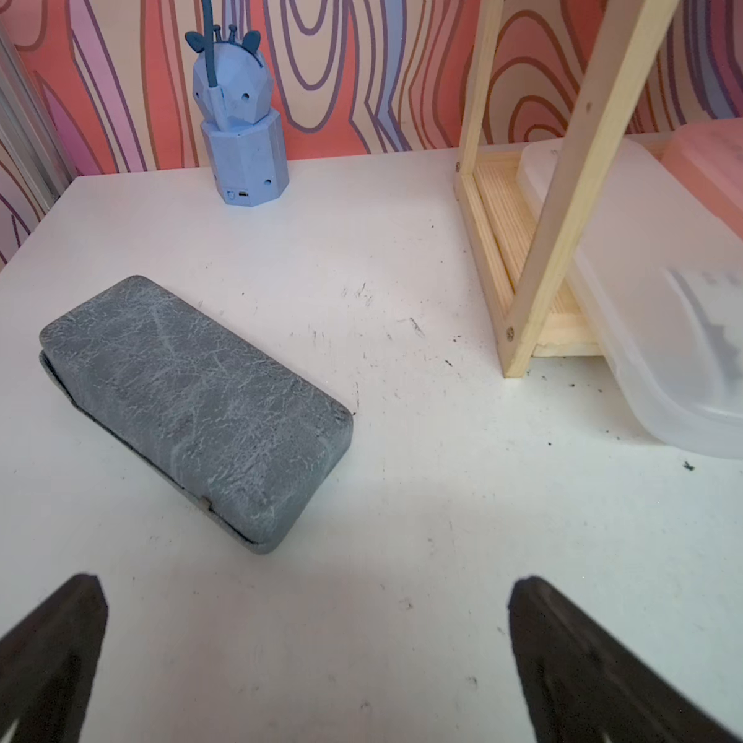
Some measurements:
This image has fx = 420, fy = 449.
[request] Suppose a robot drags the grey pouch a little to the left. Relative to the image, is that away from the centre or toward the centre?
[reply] away from the centre
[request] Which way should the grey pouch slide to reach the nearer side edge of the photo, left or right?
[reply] left
